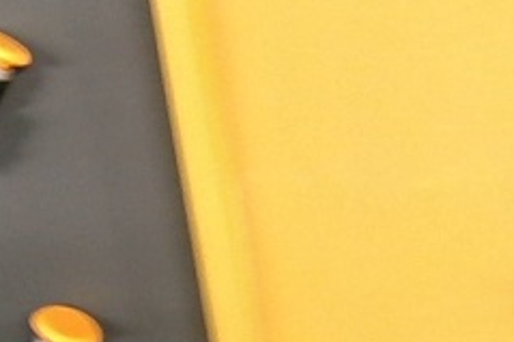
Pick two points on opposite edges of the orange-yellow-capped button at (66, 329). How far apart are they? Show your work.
True size: about 4.0 cm
Edges: (33, 329), (102, 329)
Size in pixels = 102 - 33 = 69 px
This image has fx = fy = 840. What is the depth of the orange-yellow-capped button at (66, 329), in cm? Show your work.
Depth = focal length * true size / size in pixels = 840 * 4.0 / 69 = 48.7 cm
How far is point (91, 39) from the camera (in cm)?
46.1
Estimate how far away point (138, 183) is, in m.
0.48
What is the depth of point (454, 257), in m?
0.49
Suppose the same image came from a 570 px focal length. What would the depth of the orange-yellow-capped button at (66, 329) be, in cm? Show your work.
Depth = focal length * true size / size in pixels = 570 * 4.0 / 69 = 33.0 cm
